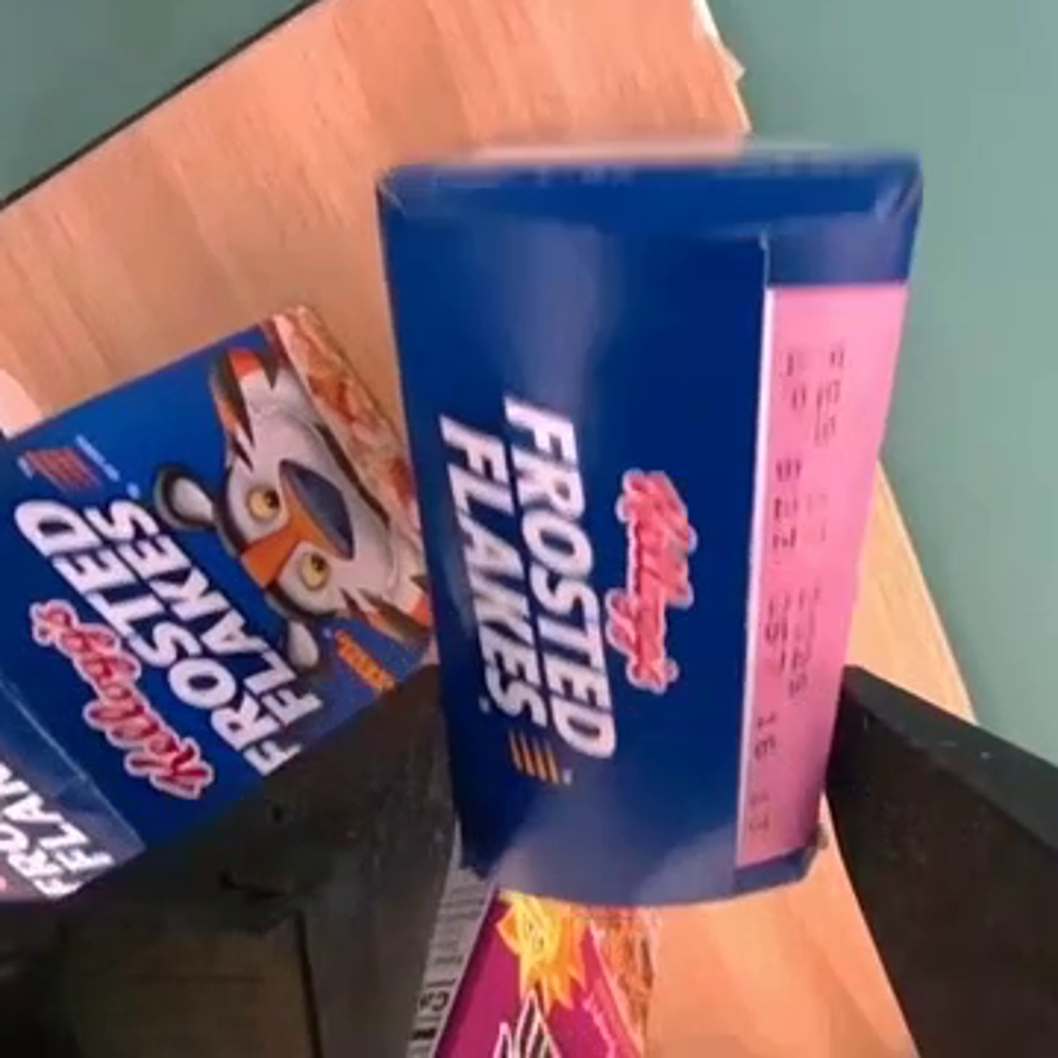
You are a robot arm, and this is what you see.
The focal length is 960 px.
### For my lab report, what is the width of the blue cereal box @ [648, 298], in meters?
0.035 meters

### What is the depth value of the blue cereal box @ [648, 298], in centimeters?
6.5 centimeters

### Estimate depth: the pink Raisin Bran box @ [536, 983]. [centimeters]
18.5 centimeters

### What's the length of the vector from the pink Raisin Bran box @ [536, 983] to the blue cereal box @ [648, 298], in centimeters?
15.9 centimeters

